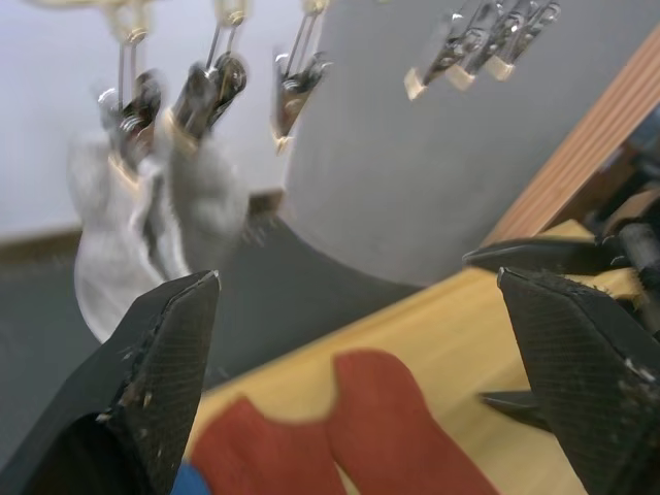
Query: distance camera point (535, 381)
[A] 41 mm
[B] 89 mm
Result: B
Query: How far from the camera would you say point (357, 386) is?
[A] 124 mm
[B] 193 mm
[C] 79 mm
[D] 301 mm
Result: D
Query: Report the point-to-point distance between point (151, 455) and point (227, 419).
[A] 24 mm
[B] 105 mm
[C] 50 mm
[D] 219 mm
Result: D
